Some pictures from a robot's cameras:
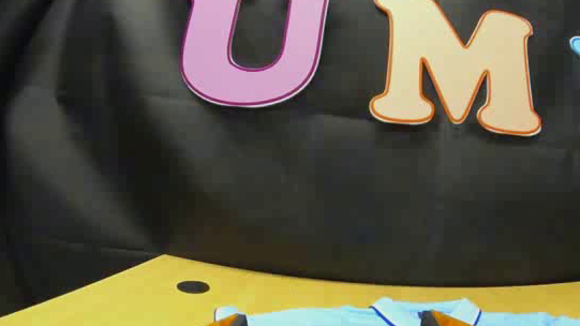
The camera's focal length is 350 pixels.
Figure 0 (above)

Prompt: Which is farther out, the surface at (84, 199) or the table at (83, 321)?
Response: The surface at (84, 199)

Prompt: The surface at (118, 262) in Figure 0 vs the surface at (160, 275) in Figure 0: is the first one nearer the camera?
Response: Nope

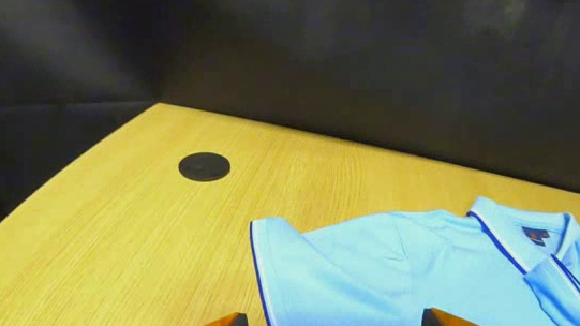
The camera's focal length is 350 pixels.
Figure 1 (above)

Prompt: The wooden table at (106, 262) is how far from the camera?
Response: 0.213 m

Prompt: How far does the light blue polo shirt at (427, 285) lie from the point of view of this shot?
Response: 0.225 m

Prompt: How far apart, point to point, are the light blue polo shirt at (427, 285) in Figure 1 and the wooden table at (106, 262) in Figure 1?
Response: 0.236 m

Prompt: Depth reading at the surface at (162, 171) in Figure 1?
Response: 0.323 m

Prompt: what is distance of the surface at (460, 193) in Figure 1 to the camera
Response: 0.353 m

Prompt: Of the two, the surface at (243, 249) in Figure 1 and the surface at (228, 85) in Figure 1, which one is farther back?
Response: The surface at (228, 85) in Figure 1

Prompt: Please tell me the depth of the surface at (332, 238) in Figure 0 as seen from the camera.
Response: 0.582 m

